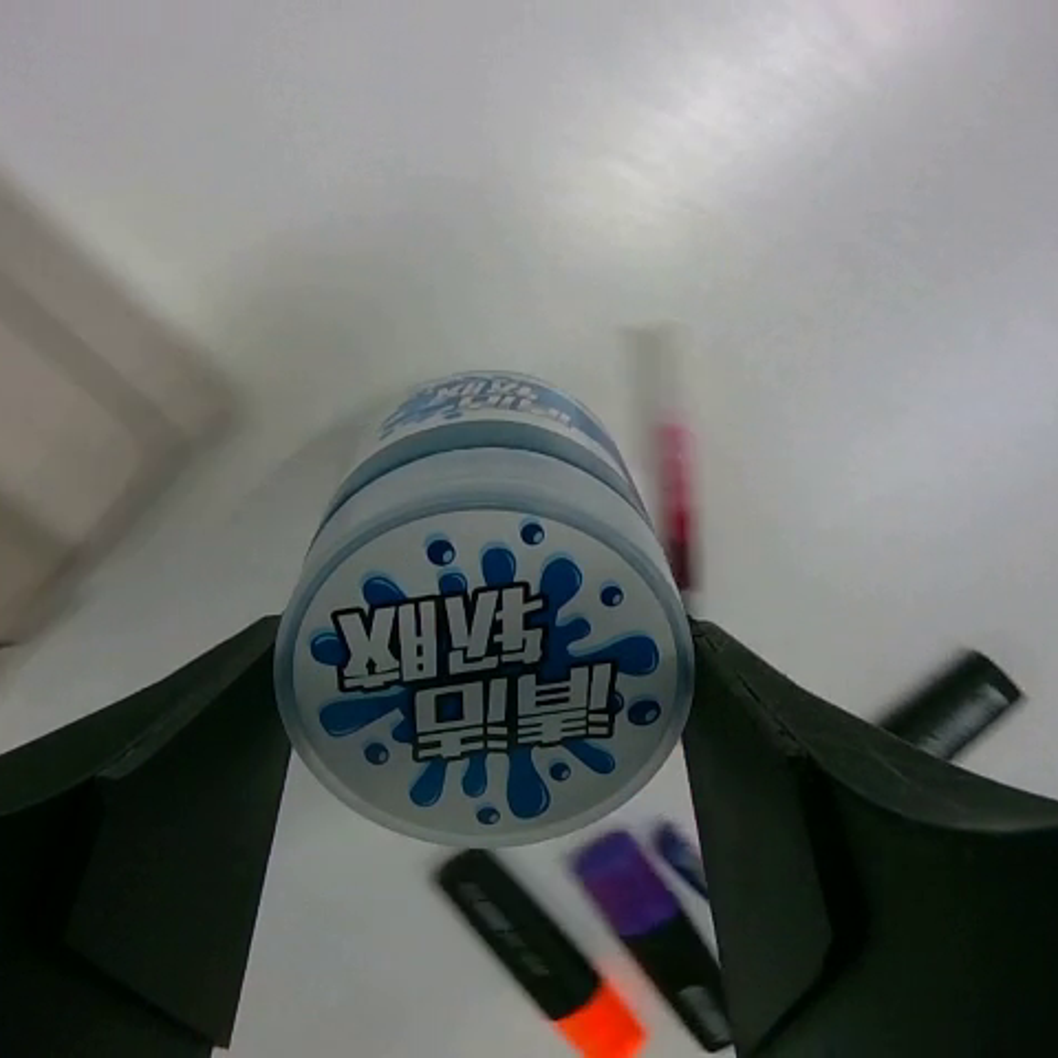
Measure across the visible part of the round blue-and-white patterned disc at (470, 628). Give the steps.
Physical size ~ 7.3 cm
Endpoints: (385, 419), (554, 836)
Apparent size = sqrt((554 - 385)**2 + (836 - 419)**2) = 450 px
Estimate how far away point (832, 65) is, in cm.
22.8
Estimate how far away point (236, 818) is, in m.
0.114
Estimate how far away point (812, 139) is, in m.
0.234
